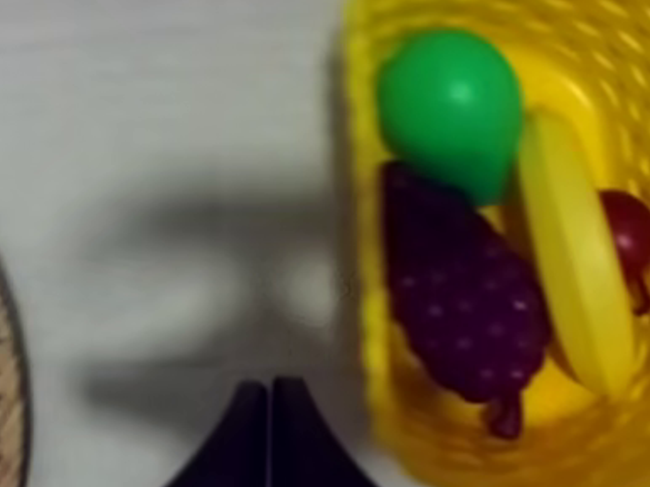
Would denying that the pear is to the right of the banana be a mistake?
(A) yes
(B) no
B
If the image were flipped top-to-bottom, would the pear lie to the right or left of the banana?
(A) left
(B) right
A
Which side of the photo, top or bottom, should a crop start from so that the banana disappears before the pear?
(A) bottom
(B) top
A
